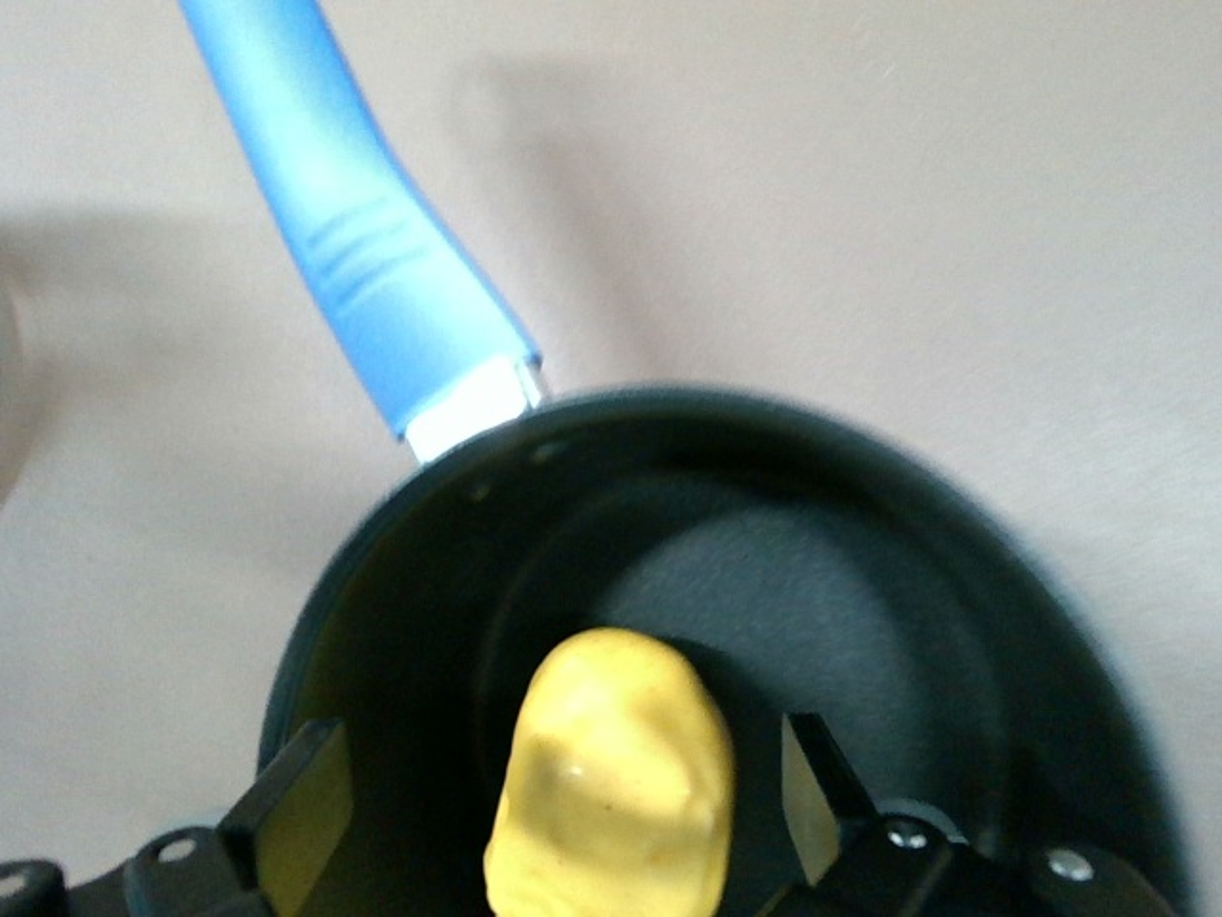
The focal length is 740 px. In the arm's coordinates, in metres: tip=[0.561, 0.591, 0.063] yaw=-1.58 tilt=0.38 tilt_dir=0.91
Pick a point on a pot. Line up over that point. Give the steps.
Pot: pixel (800, 631)
Spot straight below the gripper: (579, 722)
Error right in the image ≈ 0.048 m
Error up in the image ≈ 0.016 m
Image right, in the arm's axes = (cos(yaw), sin(yaw)) = (cos(-1.58), sin(-1.58)) = (-0.009, -1.000)
Image up, in the arm's axes = (-sin(yaw), cos(yaw)) = (1.000, -0.009)
Move = error right · image right + error up · image up = 0.048 · (-0.009, -1.000) + 0.016 · (1.000, -0.009) = (0.016, -0.048) m
Target = tip + move = (0.561, 0.591) + (0.016, -0.048) = (0.577, 0.543) m
Length of the move = √(0.016² + (-0.048)²) = 0.051 m
Already lined up (within 0.02 m)? 0.051 ≥ 0.02, so no
